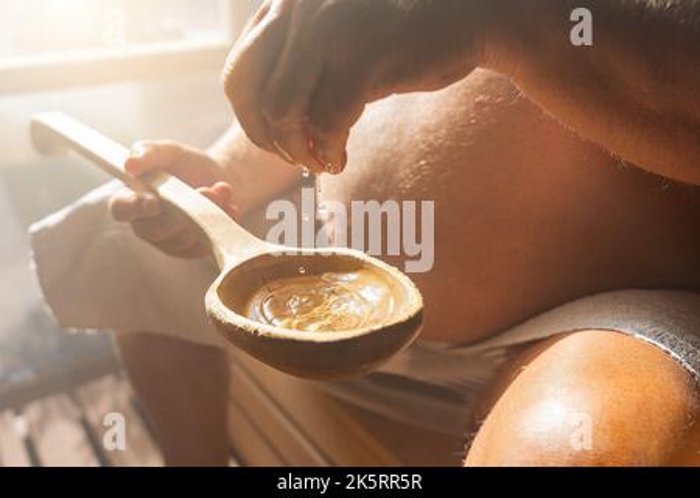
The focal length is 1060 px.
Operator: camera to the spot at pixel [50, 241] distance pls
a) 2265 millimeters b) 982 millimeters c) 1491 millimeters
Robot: b)
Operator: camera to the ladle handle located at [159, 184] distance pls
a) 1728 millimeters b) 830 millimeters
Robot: b)
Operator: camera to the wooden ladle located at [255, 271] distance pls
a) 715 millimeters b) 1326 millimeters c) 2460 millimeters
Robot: a)
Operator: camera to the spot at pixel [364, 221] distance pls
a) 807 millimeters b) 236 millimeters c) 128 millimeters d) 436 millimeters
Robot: a)
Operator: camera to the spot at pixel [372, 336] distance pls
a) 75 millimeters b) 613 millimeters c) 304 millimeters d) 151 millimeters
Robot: b)
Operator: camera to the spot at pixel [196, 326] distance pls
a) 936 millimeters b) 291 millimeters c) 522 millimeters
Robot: a)
